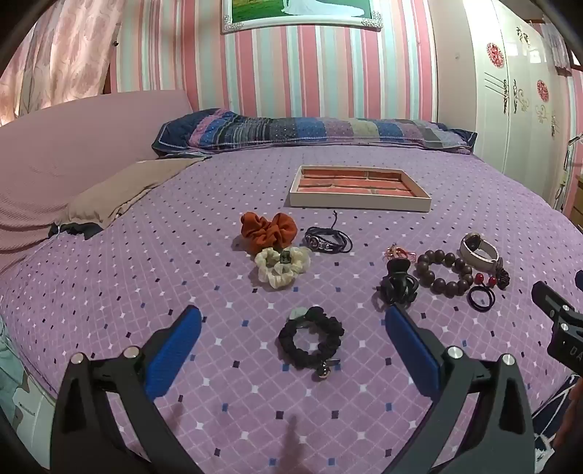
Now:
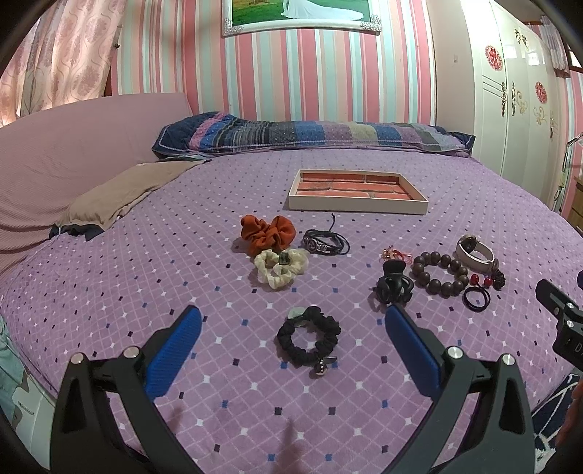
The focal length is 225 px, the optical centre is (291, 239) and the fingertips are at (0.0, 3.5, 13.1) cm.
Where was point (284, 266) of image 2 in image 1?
[285, 265]
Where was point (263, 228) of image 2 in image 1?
[263, 226]
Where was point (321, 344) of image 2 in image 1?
[323, 346]
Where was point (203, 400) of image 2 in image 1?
[203, 403]
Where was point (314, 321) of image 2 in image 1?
[316, 322]
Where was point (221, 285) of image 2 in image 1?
[221, 284]
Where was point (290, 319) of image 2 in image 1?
[292, 320]
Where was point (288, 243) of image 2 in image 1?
[290, 240]
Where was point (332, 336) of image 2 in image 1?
[335, 338]
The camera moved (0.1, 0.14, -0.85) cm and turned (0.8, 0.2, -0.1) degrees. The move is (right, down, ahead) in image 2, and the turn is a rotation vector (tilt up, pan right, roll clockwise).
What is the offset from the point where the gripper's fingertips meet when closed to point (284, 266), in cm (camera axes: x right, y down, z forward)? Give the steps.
In image 1: (285, 265)
Lens distortion: small
Corrected for the turn = (285, 265) rotated by (-0.8, -0.2, 0.1) degrees = (284, 268)
Disparity in y = 268 − 266 = 2 px, too small to triangulate
Depth ≈ 30.4 cm
Right of the camera = (x − centre x) × depth / focal length = (284 − 291) × 30.4 / 225 = -0.9 cm
Down from the camera = (y − centre y) × depth / focal length = (266 − 239) × 30.4 / 225 = 3.6 cm
From the fingertips = (right, down, depth) − fingertips = (-0.9, 3.6, 30.4) − (0.0, 3.5, 13.1) = (-0.9, 0.1, 17.3) cm
Between the fingers? no
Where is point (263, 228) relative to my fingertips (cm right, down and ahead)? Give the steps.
In image 1: (263, 226)
Lens distortion: small
Corrected for the turn = (263, 226) rotated by (-0.8, -0.2, 0.1) degrees = (262, 229)
Disparity in x = 262 − 263 = -1 px, too small to triangulate
Depth ≈ 36.7 cm
Right of the camera ≈ -4.7 cm
Down from the camera ≈ -1.7 cm
From the fingertips = (right, down, depth) − fingertips = (-4.7, -1.7, 36.7) − (0.0, 3.5, 13.1) = (-4.7, -5.2, 23.6) cm
Between the fingers? no
